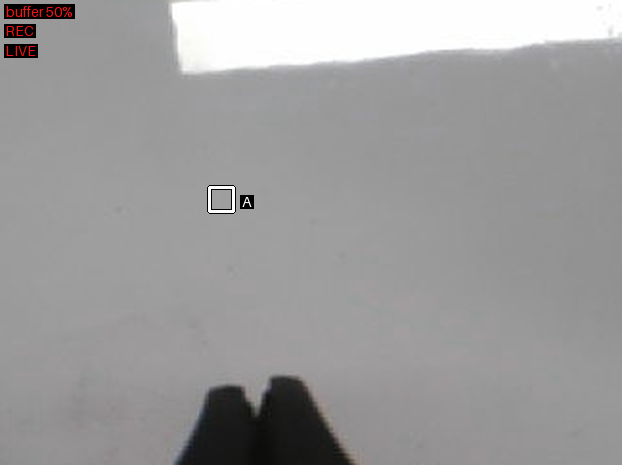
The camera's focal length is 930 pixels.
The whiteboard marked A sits 10.6 inches from the camera.
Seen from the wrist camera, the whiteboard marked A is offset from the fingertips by 0.4 inches to the left.
